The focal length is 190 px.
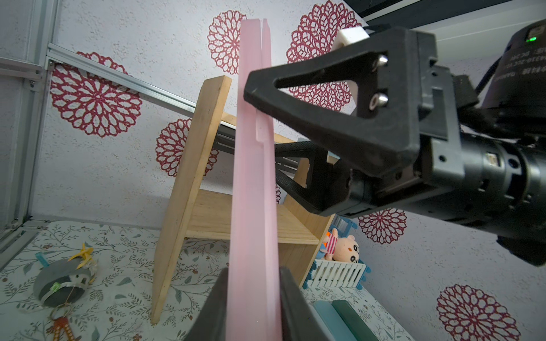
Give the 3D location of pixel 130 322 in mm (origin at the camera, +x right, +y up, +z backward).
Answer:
(-258, -287, -380)

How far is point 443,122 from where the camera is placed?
0.081 meters

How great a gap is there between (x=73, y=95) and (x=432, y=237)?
123.4 centimetres

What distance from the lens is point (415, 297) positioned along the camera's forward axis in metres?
0.712

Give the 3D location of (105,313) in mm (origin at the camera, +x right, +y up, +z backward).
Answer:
(-305, -269, -378)

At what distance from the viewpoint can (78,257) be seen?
0.400 metres

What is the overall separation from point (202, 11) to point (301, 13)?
32.7cm

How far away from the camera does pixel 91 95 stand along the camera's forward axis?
526 mm

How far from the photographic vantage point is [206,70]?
23.86 inches

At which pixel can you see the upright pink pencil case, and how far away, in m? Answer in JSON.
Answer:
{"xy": [253, 206], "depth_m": 0.082}

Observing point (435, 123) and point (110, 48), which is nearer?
point (435, 123)

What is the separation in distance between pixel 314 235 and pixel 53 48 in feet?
2.617

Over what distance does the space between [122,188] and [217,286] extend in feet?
2.291

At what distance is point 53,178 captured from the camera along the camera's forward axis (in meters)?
0.551

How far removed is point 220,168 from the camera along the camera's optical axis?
28.57 inches

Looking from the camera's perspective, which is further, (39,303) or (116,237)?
(116,237)

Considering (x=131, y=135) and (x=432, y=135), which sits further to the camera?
(x=131, y=135)

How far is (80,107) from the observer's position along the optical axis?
526mm
